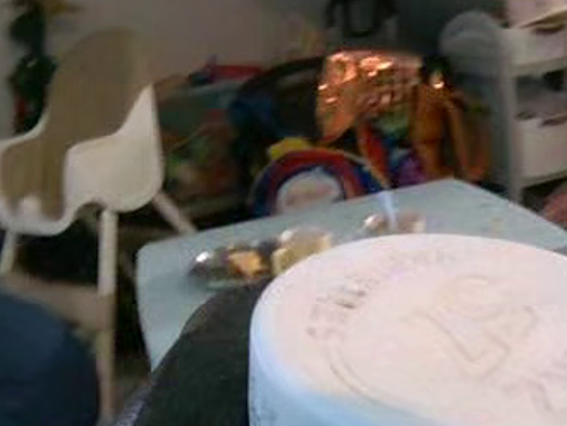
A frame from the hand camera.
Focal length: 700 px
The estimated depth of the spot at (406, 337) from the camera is 6.0 cm.
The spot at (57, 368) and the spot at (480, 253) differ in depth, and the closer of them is the spot at (480, 253).
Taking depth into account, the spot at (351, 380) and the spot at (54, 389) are 106.4 cm apart.
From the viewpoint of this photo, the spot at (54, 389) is 103.9 cm away.
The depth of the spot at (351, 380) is 5.8 cm.
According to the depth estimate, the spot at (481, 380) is 5.8 cm from the camera.
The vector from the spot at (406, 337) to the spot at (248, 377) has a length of 1.5 cm.
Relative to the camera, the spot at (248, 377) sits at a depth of 6.5 cm.
